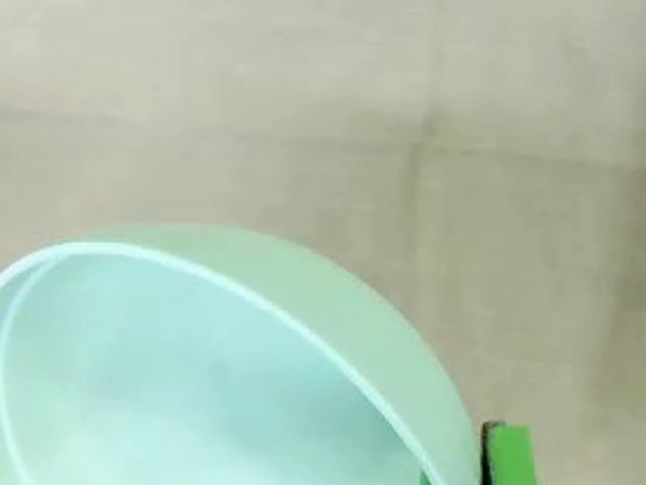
The point at (577,329) is how far from the camera? Measure in inches.
Close to 10.2 inches.
Can you tell me which is farther away, the point at (453,355) or the point at (264,413)?
The point at (453,355) is the farther one.
camera to the point at (528,106) distance pls
Measure in inches.
9.5 inches or so.
Camera-to-point at (43,201) range? Measure in inches.
Roughly 11.3 inches.
Let me know whether the point at (570,278) is farther from the camera than 4.6 inches. (Y/N)
Y
What is the distance between the camera and the point at (448,283)? Measure in inches.
The camera is 10.4 inches from the point at (448,283).
